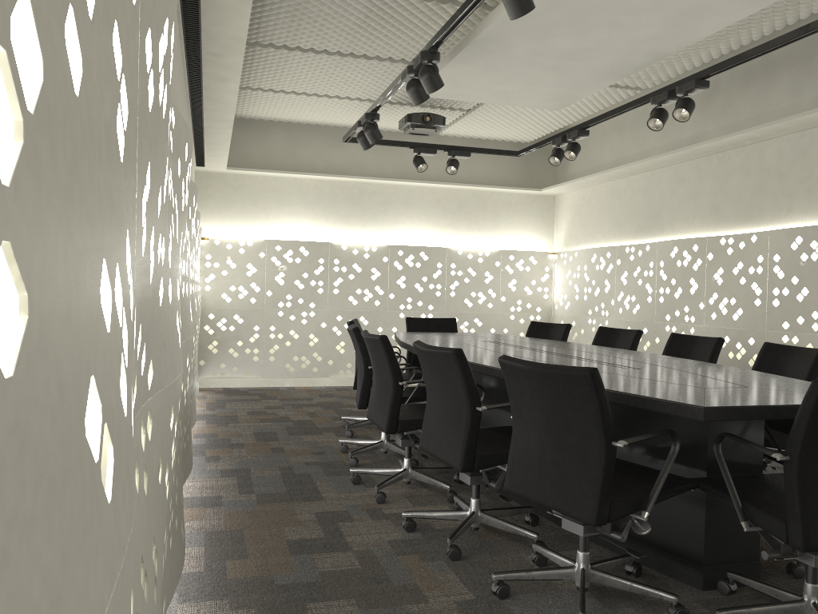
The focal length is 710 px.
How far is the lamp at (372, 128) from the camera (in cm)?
448.8
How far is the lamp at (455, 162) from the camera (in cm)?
556.6
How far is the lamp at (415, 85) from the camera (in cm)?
354.2
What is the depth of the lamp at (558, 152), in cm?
503.6
